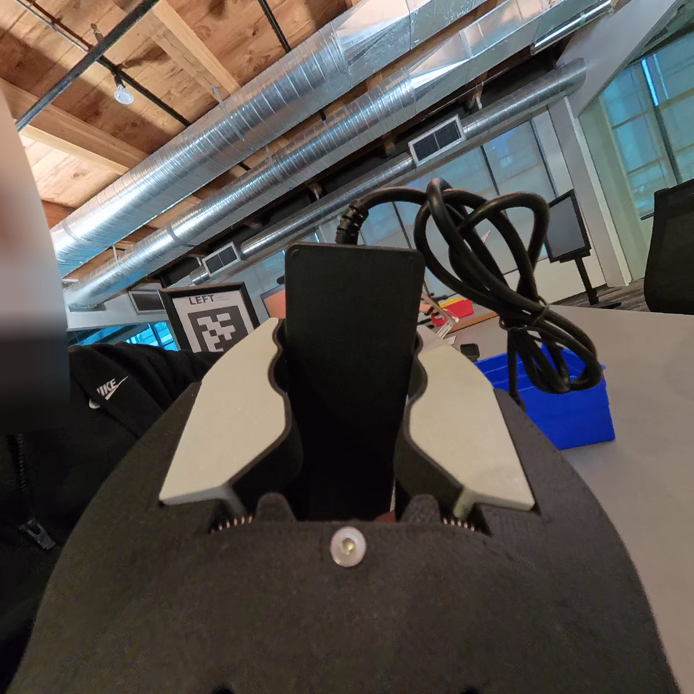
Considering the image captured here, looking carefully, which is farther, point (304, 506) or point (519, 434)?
point (304, 506)

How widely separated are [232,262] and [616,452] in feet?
17.63

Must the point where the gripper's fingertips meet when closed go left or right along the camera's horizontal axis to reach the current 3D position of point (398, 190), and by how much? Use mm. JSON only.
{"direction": "right", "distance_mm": 18}

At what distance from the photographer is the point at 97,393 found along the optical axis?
0.36 m

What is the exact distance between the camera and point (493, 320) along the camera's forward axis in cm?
167.6

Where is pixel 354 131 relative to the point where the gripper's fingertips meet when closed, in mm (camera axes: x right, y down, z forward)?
(71, -2178, 2812)

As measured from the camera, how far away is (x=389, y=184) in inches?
170.68

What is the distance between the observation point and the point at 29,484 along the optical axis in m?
0.27

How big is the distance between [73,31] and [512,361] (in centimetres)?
340.6

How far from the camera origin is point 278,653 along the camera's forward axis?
3.9 cm

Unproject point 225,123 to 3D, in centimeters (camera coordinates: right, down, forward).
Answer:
(-102.8, -188.6, 246.0)

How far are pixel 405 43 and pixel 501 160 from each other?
2943 mm

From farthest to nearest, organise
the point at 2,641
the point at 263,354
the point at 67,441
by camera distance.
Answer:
the point at 67,441 > the point at 2,641 > the point at 263,354

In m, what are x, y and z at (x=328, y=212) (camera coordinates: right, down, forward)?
(-0.292, -2.108, 4.560)

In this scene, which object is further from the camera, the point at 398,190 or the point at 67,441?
the point at 67,441

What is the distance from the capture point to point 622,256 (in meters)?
4.00

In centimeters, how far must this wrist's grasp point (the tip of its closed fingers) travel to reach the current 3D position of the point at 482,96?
543.8

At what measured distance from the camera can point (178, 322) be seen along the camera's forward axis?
2.468ft

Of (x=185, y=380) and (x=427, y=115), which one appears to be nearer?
(x=185, y=380)

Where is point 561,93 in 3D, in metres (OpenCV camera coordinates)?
(2.710, -3.203, 3.672)

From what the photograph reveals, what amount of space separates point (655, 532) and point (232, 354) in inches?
15.01

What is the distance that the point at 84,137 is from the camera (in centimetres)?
252.2

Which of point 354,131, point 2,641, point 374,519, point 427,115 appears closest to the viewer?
point 374,519

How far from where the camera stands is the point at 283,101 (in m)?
2.42

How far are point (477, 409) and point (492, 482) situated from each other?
2.2cm

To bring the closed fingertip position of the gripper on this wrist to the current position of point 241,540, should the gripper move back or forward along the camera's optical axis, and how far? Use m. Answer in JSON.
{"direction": "back", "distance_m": 0.094}

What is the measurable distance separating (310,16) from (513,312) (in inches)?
141.82
